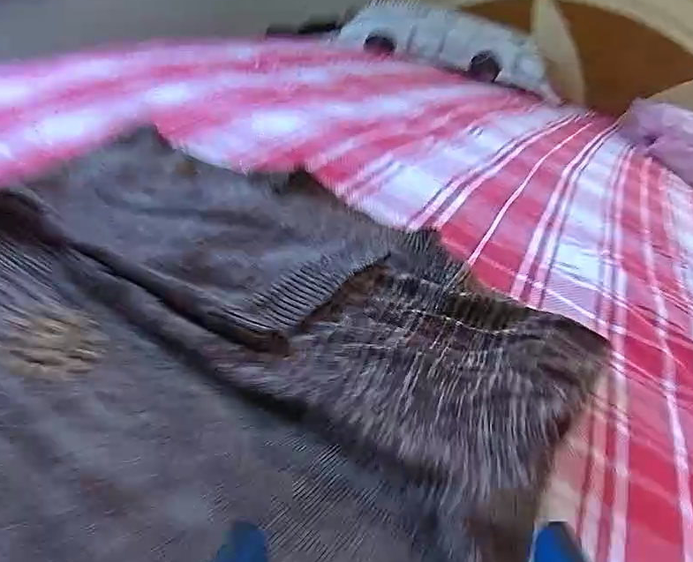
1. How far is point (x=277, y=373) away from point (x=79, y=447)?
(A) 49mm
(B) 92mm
B
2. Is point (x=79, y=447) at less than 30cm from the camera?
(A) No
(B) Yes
B
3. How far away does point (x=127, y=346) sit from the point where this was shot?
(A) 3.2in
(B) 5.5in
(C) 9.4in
C
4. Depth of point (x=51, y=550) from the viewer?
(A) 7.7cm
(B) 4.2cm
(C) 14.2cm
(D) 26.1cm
C
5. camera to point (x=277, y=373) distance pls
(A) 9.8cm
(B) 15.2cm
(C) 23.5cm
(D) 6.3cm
C
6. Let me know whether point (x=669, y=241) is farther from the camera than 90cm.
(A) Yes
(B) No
B
